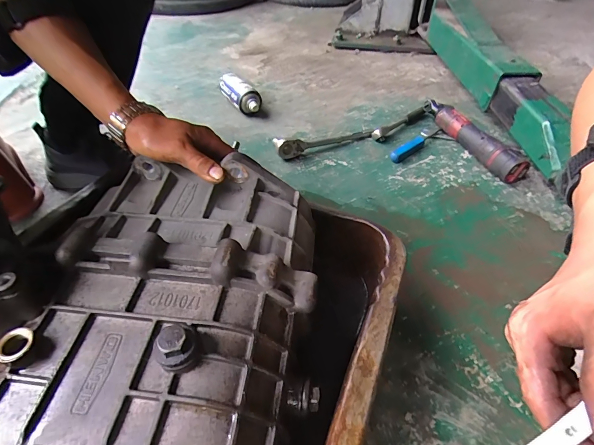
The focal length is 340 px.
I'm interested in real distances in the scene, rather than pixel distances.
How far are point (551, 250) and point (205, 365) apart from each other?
1.790 feet

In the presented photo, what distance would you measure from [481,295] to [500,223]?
0.557ft

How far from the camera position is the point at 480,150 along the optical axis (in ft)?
2.22

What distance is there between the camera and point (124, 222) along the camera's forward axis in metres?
0.33

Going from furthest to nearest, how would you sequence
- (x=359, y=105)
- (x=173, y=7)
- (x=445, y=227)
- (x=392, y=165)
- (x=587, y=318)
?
(x=173, y=7) > (x=359, y=105) > (x=392, y=165) > (x=445, y=227) > (x=587, y=318)

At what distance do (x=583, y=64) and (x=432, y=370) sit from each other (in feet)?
4.06

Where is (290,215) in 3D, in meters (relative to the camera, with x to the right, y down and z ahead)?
(-0.007, -0.007, 0.359)

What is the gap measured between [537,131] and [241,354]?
649mm

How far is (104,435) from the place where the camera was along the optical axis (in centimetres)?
21.4

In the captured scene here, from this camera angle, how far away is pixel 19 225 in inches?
22.32

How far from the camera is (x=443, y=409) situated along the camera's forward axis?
36.7cm

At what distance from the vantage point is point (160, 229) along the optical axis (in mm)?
327

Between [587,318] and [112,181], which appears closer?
[587,318]

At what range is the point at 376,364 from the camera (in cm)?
29.6

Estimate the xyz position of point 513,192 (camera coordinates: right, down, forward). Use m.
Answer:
(0.399, -0.055, 0.631)

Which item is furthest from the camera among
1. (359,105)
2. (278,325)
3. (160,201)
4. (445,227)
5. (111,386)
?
(359,105)

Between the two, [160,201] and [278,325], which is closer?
[278,325]

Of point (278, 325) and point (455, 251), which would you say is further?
point (455, 251)

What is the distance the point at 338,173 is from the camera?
0.68 meters

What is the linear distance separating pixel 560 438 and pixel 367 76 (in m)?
1.02

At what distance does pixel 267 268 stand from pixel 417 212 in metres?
0.40

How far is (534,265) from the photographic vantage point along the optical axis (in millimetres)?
509

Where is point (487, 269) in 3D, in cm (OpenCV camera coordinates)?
(28.2, 7.0, 50.6)
